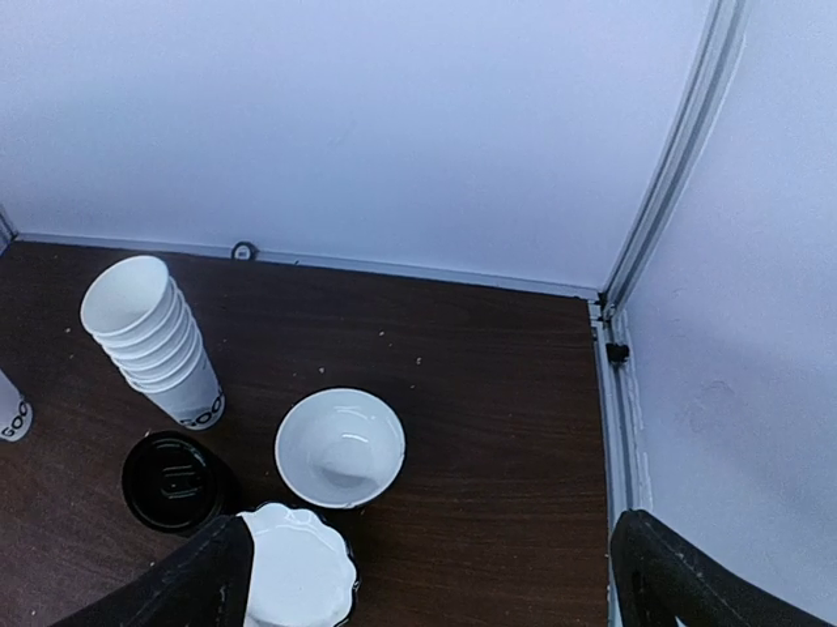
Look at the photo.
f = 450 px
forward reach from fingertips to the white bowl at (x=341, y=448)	10.6 inches
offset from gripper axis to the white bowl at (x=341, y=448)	Left: 3.3 inches and down: 8.2 inches
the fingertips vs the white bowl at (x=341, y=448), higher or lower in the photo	Lower
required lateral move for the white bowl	Left
